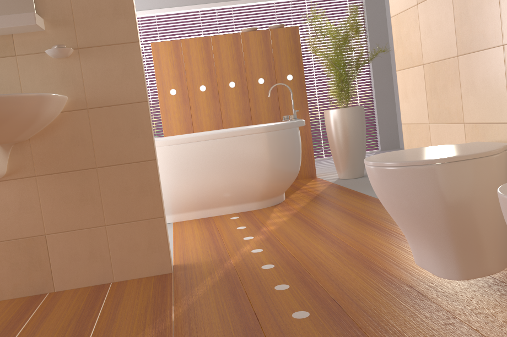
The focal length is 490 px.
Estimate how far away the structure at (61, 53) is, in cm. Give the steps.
Edges: (45, 51), (73, 51)
Real span ≈ 12.1 cm
Span in the image = 73 − 45 = 28 px
Depth = focal length × real span / span in the image = 490 × 12.1 / 28 = 211.8 cm
